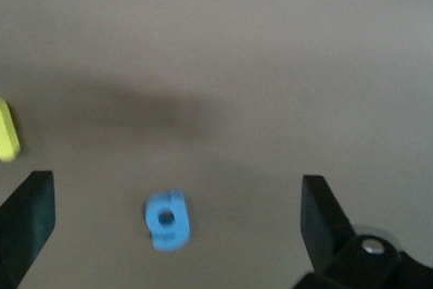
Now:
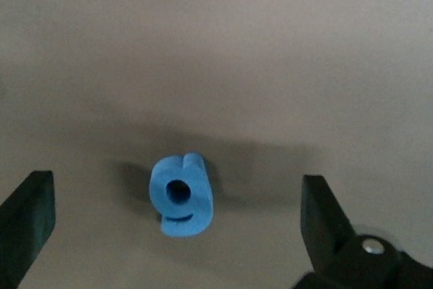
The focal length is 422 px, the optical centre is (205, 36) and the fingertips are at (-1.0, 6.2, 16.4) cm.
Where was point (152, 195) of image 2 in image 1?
[147, 220]
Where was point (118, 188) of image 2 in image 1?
[123, 216]
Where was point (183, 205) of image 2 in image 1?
[169, 228]
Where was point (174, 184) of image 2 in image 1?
[163, 212]
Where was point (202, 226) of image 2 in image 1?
[182, 242]
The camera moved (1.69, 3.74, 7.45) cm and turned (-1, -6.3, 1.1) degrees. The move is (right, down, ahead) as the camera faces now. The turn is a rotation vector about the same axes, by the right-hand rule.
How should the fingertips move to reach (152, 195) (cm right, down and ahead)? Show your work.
Match in image 1: (147, 220)
Lens distortion: small
Without the rotation = (147, 220) rotated by (1, 6.3, -1.1) degrees = (197, 210)
Parallax in x = 197 - 152 = 45 px
Pixels from centre = 197 - 205 = -8 px
Depth = (focal length * move right - pixels from centre * move ahead) / parallax = (422 * 1.69 - (-8) * 7.45) / 45 = (713.18 - (-59.6)) / 45 = 772.78 / 45 = 17.2 cm
Right of the camera = (x - centre x) * depth / focal length = (152 - 205) * 17.2 / 422 = -2.2 cm
Down from the camera = (y - centre y) * depth / focal length = (195 - 36) * 17.2 / 422 = 6.5 cm
Offset = (right, down, depth) - fingertips = (-2.2, 6.5, 17.2) - (-1.0, 6.2, 16.4) = (-1.2, 0.3, 0.8) cm
Is that point where the fingertips would close? maybe
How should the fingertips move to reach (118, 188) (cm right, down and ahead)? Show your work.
Match in image 1: (123, 216)
Lens distortion: small
Without the rotation = (123, 216) rotated by (1, 6.3, -1.1) degrees = (174, 206)
Parallax in x = 174 - 118 = 56 px
Pixels from centre = 174 - 205 = -31 px
Depth = (focal length * move right - pixels from centre * move ahead) / parallax = (422 * 1.69 - (-31) * 7.45) / 56 = (713.18 - (-230.95)) / 56 = 944.13 / 56 = 16.9 cm
Right of the camera = (x - centre x) * depth / focal length = (118 - 205) * 16.9 / 422 = -3.5 cm
Down from the camera = (y - centre y) * depth / focal length = (188 - 36) * 16.9 / 422 = 6.1 cm
Offset = (right, down, depth) - fingertips = (-3.5, 6.1, 16.9) - (-1.0, 6.2, 16.4) = (-2.5, -0.1, 0.5) cm
Is that point where the fingertips would close? maybe
